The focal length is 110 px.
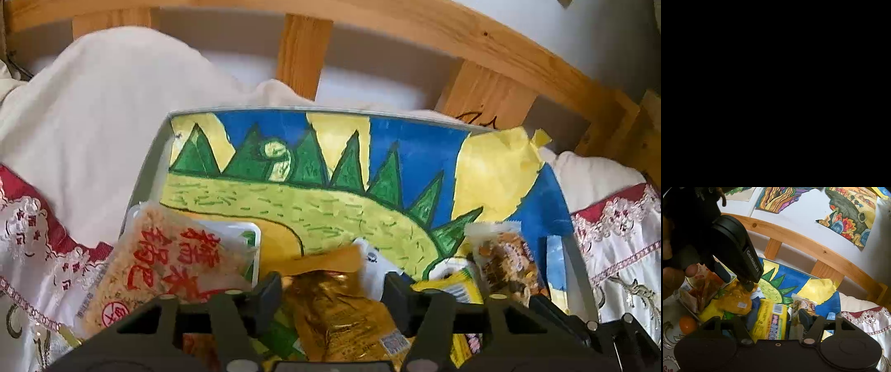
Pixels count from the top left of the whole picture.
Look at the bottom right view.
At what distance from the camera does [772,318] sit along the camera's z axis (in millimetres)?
168

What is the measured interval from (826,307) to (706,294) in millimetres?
263

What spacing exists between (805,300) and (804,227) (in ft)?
1.036

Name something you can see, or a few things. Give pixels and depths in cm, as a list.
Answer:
- yellow snack packet [769, 321]: 16.3 cm

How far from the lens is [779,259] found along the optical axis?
39.8 centimetres

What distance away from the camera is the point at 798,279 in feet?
0.999

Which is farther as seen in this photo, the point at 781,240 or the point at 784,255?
the point at 784,255

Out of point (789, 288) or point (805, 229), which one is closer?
point (789, 288)

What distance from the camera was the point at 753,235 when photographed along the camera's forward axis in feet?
1.274

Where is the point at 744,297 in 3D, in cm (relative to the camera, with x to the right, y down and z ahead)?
(-6.4, 2.3, 19.7)

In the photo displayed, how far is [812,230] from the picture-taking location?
37.2cm

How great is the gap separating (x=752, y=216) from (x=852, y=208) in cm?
45.9

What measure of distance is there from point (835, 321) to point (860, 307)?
243 millimetres

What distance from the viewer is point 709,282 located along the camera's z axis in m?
0.183

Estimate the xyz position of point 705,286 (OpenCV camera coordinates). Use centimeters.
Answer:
(-14.0, 0.2, 16.9)

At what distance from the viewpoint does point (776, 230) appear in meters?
0.347

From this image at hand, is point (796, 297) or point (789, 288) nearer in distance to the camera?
point (796, 297)

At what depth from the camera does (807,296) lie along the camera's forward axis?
27.1 centimetres
